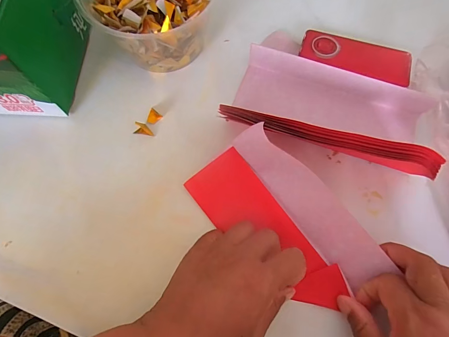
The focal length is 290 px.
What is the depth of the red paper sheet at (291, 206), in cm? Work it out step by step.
Edges: (224, 152), (351, 295)
Real size ≈ 17.3 cm
Size in pixels = √((351 - 224)² + (295 - 152)²) = 191 px
Depth = focal length · real size / size in pixels = 290 · 17.3 / 191 = 26.3 cm
